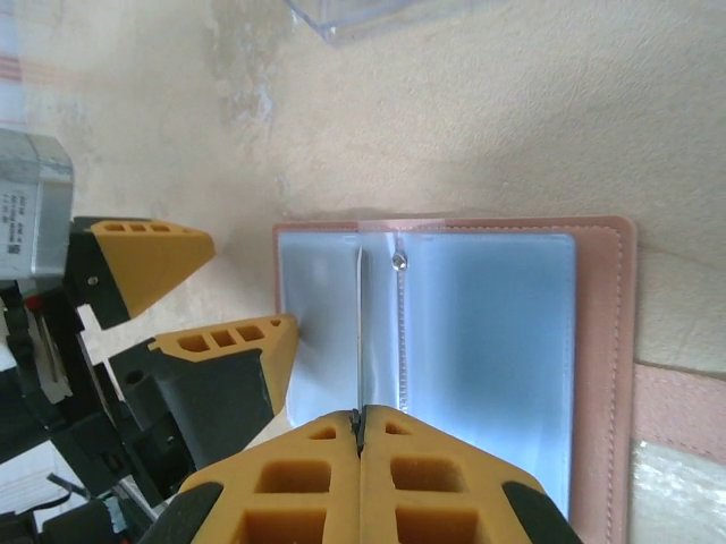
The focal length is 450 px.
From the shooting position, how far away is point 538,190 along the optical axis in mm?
138

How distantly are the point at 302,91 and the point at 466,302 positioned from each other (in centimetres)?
12.6

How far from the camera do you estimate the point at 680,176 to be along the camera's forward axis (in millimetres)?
112

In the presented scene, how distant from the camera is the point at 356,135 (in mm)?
187

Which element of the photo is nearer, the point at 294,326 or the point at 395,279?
the point at 395,279

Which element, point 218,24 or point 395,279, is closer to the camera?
point 395,279

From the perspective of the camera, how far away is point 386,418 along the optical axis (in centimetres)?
8.5

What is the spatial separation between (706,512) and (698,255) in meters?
0.067

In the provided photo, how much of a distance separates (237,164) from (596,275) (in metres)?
0.194

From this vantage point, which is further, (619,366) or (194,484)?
(619,366)

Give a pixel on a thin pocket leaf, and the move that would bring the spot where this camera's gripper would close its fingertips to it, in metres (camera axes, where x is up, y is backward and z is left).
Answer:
(360, 329), offset (0.010, -0.087, 0.001)

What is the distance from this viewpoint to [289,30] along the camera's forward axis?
208mm

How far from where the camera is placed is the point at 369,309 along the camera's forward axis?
0.180 metres

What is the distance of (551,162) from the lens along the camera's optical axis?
0.134 m

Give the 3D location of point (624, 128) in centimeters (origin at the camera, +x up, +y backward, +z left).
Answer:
(3.8, -12.0, -7.1)

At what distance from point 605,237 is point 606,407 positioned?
0.049 m

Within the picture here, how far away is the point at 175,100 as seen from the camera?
294mm

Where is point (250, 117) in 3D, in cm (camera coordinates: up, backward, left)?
(8.1, -23.7, 5.9)
